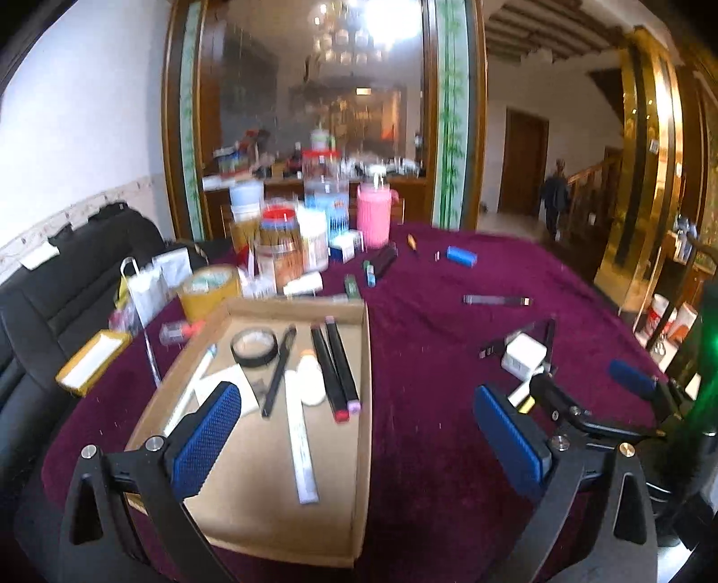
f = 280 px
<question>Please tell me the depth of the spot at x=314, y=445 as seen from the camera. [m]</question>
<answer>Estimated at 0.220 metres.</answer>
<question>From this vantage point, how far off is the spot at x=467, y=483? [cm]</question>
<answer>I'd say 18.5 centimetres.</answer>
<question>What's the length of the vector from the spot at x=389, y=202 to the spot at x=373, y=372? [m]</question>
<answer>roughly 0.423 metres</answer>
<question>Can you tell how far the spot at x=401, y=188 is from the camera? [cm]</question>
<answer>Approximately 124.3 centimetres.</answer>
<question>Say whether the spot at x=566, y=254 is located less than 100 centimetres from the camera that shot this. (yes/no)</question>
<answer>no</answer>
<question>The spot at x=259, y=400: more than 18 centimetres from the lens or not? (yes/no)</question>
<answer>yes</answer>
